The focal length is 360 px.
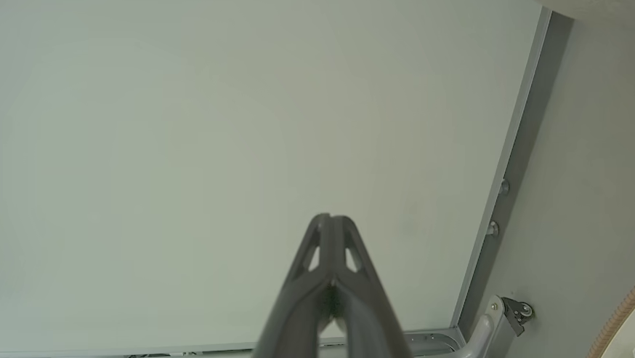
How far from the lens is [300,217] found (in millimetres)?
711

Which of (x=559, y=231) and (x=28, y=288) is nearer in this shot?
(x=559, y=231)

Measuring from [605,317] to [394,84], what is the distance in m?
0.504

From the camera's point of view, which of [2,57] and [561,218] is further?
[561,218]

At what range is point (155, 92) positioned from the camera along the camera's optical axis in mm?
578

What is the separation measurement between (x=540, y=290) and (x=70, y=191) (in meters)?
0.908

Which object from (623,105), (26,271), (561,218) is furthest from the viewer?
(26,271)

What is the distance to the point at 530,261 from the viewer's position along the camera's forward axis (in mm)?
712

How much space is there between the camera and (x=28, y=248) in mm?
674

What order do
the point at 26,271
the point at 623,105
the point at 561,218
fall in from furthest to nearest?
the point at 26,271
the point at 561,218
the point at 623,105

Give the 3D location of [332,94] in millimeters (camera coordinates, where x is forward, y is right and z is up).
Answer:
(612, 26, 143)

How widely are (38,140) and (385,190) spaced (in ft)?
2.031

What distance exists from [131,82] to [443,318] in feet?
2.852

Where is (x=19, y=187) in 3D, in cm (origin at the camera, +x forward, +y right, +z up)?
(61.9, -52.8, -1.5)

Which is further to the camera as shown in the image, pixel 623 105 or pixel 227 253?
pixel 227 253

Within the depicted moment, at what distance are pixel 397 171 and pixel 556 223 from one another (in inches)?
12.01

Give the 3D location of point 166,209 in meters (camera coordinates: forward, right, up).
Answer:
(0.671, -0.286, -0.059)

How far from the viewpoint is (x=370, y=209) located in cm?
72.2

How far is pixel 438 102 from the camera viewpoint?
632mm

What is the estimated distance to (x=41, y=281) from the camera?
2.343 ft

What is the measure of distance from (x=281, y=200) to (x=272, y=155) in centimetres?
9.6

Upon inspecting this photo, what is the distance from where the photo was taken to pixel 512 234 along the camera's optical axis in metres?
0.776

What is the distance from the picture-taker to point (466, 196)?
2.386 feet
